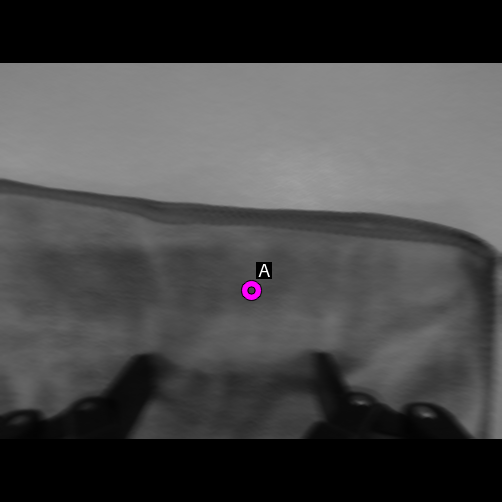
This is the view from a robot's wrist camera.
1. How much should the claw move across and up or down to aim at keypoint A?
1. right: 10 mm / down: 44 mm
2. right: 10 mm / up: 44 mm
2
